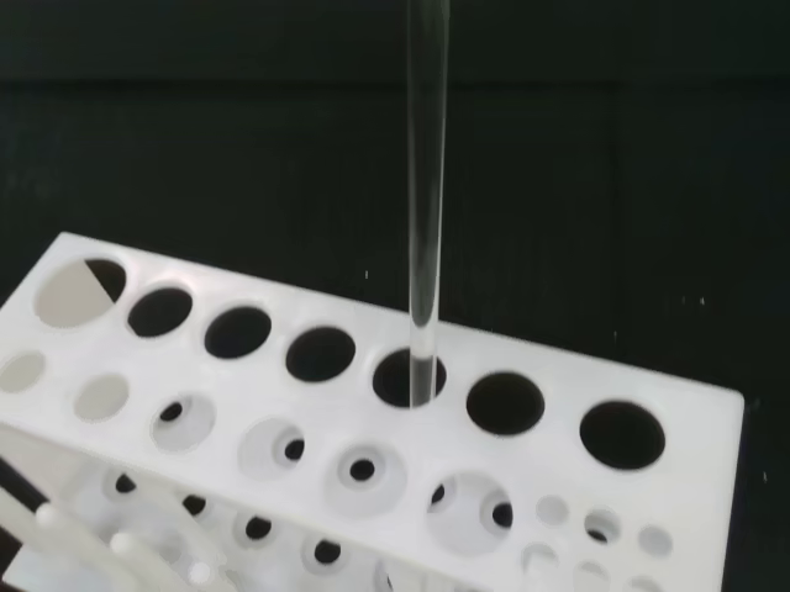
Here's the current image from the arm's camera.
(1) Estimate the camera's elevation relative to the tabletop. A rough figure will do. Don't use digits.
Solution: Two hundred seventy-seven millimetres.
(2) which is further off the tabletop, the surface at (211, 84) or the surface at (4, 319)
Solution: The surface at (4, 319).
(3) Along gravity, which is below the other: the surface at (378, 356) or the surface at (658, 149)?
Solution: The surface at (658, 149).
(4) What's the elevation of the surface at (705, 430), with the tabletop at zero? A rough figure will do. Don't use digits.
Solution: Ninety-two millimetres.
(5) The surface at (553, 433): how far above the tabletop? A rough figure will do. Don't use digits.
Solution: Ninety-two millimetres.
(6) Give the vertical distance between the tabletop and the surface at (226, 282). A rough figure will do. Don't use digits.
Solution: Ninety millimetres.
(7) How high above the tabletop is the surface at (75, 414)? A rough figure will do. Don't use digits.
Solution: Ninety-one millimetres.
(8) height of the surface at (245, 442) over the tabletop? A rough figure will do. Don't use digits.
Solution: Eighty-eight millimetres.
